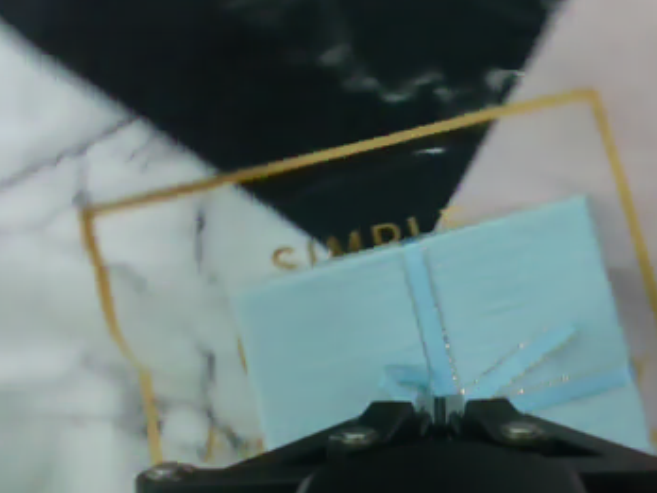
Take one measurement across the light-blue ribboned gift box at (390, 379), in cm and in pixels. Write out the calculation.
Real size: about 15.0 cm
Opposite edges: (260, 413), (617, 322)
Size in the image = sqrt((617 - 260)^2 + (413 - 322)^2) = 368 px
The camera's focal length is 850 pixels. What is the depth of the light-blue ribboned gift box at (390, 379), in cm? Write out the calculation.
Depth = focal length * real size / size in the image = 850 * 15.0 / 368 = 34.6 cm
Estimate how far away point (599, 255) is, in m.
0.350
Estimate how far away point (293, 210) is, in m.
0.415
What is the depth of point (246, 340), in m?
0.349
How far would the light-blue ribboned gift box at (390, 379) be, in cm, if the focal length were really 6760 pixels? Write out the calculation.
Depth = focal length * real size / size in the image = 6760 * 15.0 / 368 = 275.5 cm
